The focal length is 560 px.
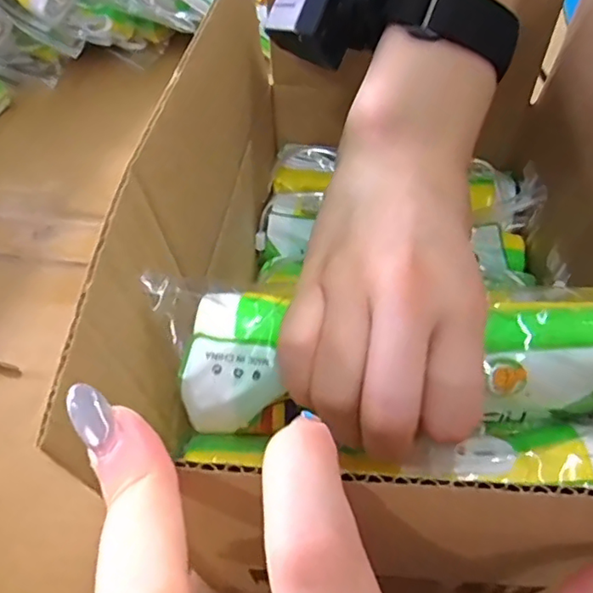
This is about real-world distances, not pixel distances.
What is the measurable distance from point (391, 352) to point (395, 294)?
19mm

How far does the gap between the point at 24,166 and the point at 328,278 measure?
0.389 meters

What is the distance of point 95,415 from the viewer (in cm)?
13.5

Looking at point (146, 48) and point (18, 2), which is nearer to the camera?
point (18, 2)

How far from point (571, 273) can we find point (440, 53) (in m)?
0.147

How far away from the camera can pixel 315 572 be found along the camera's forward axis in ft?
0.354

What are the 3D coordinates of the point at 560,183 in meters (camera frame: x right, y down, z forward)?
(0.155, -0.066, 0.309)

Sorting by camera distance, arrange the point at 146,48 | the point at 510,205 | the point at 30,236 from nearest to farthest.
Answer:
the point at 510,205, the point at 30,236, the point at 146,48

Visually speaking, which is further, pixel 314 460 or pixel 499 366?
pixel 499 366

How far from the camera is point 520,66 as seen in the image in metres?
0.320

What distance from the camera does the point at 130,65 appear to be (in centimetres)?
56.6

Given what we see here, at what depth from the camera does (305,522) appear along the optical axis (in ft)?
0.369

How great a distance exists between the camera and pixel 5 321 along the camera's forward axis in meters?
0.397

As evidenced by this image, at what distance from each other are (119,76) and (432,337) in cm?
49.3

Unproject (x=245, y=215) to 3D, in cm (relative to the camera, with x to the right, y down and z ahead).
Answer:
(-2.9, -4.9, 33.5)

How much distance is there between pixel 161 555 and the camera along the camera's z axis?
0.114m

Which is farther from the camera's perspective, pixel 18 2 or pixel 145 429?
pixel 18 2

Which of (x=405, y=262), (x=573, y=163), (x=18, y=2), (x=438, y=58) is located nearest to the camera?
(x=405, y=262)

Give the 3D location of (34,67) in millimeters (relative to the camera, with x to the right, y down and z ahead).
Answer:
(-250, -224, 561)

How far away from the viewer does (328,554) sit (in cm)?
10.9

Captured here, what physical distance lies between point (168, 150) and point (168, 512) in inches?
5.41

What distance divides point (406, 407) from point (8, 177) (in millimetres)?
435

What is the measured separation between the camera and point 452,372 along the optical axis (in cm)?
18.1
